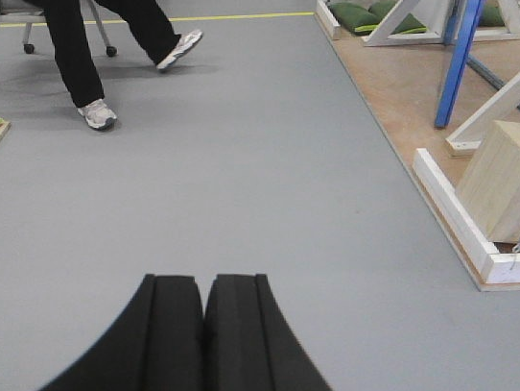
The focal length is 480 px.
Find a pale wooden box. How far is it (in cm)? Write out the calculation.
Pixel: (490, 190)
Edge pixels: (490, 130), (490, 240)
Size in pixels = 240 - 130 = 110 px
Physical size ~ 28.6 cm
Distance = focal length * physical size / size in pixels = 480 * 28.6 / 110 = 124.8 cm
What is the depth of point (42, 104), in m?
2.244
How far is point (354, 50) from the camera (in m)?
2.546
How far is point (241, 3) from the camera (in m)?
3.396
